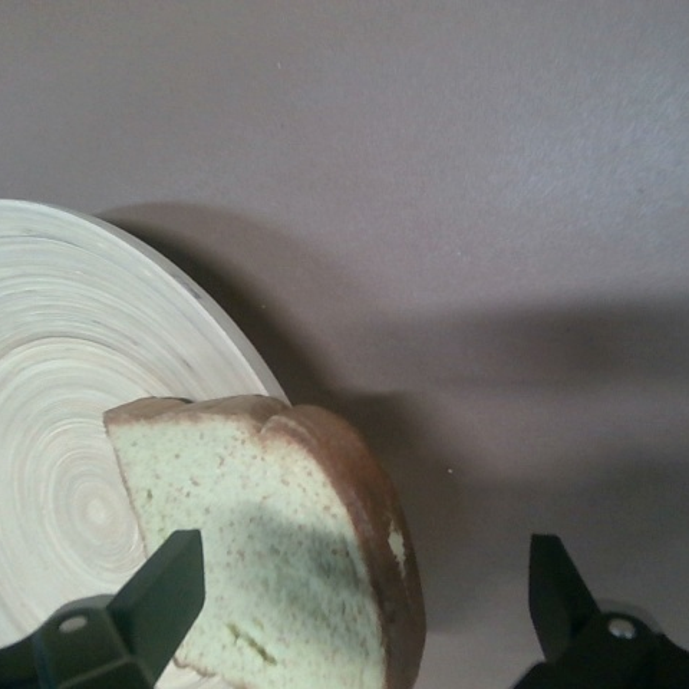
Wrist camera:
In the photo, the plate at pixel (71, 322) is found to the left of the gripper.
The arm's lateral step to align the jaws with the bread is 18 millimetres left.
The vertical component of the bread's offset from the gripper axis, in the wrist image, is 18 millimetres down.
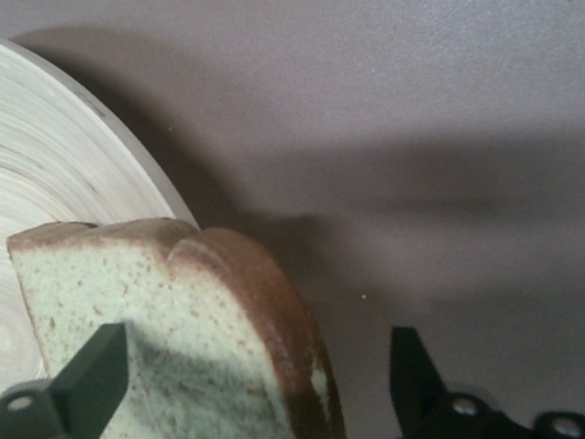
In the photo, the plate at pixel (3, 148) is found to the left of the gripper.
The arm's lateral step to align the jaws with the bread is 6 millimetres left.
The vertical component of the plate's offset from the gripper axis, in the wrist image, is 60 millimetres up.
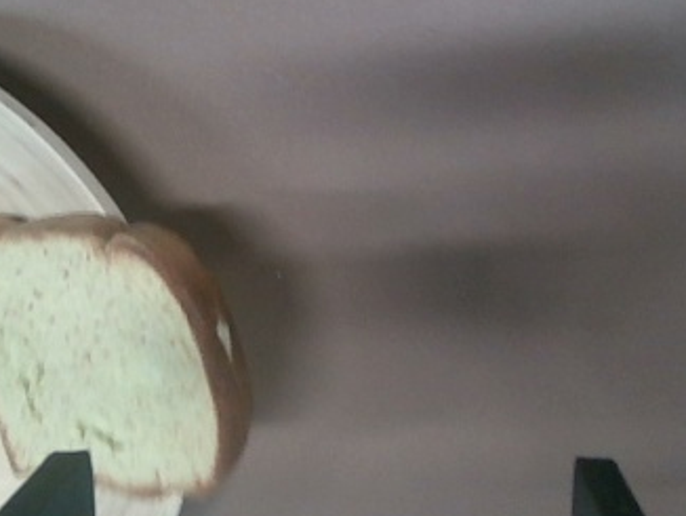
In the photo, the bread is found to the left of the gripper.
